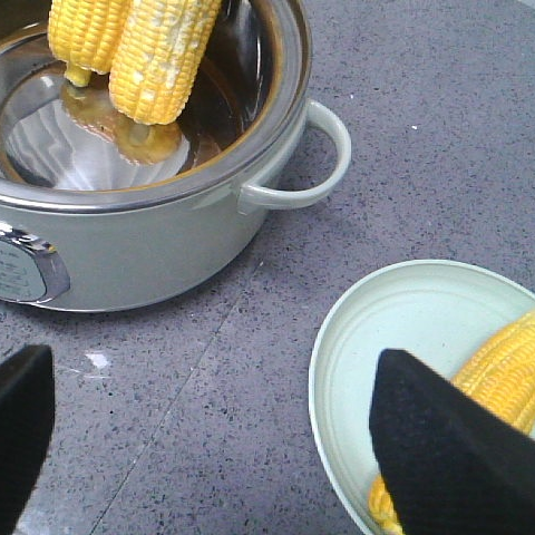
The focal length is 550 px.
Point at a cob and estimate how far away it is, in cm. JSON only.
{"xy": [83, 27], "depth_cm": 32.2}
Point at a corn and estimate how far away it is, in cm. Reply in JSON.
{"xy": [165, 36], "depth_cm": 31.0}
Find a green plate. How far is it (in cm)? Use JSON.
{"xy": [435, 309], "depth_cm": 37.9}
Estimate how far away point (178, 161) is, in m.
0.365
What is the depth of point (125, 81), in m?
0.321
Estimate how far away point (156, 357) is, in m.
0.348
